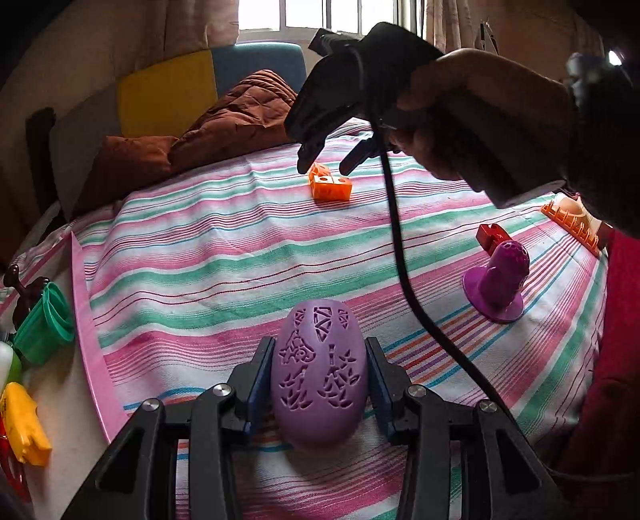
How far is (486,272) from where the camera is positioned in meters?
0.142

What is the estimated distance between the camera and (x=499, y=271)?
0.427 feet

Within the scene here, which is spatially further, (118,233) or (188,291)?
(118,233)

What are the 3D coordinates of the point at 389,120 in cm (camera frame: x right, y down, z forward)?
(4.7, -10.6, 13.4)

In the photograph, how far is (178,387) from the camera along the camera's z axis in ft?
0.316

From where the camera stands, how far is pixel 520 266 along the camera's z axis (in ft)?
0.391

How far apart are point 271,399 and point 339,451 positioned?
3.7cm

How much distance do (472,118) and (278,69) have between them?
985 millimetres

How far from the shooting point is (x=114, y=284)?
0.150 meters

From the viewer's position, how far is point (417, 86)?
3.93 inches

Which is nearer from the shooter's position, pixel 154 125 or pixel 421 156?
pixel 421 156

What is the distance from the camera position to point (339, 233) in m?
0.205

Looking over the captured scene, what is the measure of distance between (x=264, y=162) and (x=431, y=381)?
1.175 feet

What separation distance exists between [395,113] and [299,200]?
144mm

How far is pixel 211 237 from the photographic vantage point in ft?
0.644

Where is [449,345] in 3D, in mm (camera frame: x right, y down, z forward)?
(76, 38, 124)

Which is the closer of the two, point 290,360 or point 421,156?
point 290,360

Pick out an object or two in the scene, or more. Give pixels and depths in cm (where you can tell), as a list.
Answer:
- window [321,17]
- purple egg [319,374]: 8.9 cm
- striped bedspread [240,256]: 18.1 cm
